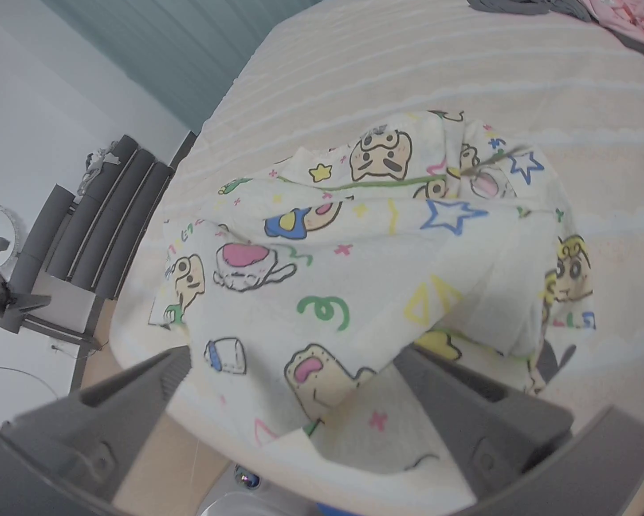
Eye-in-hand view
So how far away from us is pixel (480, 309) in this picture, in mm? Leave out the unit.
75
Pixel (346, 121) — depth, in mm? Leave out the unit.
234
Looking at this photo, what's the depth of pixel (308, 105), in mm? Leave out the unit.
286
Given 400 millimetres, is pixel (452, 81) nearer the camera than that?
Yes.
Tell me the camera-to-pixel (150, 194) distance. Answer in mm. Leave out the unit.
1447
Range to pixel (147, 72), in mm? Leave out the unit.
1133
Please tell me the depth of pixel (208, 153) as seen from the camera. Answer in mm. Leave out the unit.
387
